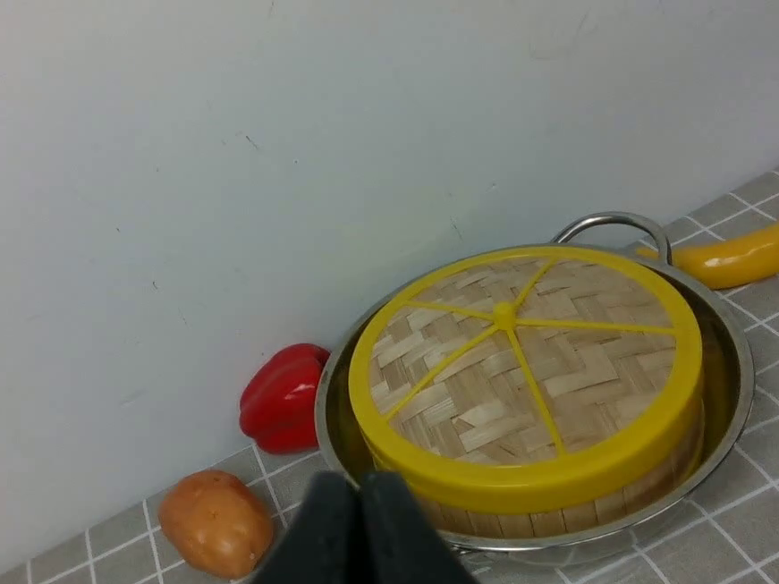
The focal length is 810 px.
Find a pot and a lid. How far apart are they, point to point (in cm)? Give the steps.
Pot: pixel (580, 546), depth ~ 43.2 cm
Lid: pixel (524, 376), depth ~ 47.0 cm
Difference across the image ~ 9.1 cm
Depth difference = 47.0 - 43.2 = 3.8 cm
Distance = sqrt(difference across the image**2 + depth difference**2) = sqrt(9.1**2 + 3.8**2) = 9.9 cm
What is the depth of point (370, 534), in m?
0.096
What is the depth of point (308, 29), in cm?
50.7
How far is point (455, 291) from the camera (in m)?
0.545
